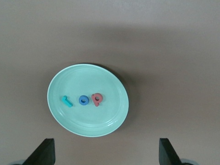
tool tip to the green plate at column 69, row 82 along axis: 26.9 centimetres.
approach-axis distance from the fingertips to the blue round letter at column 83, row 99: 27.9 centimetres.
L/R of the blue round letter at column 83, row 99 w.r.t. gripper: Left.
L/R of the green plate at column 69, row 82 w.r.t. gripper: Left.
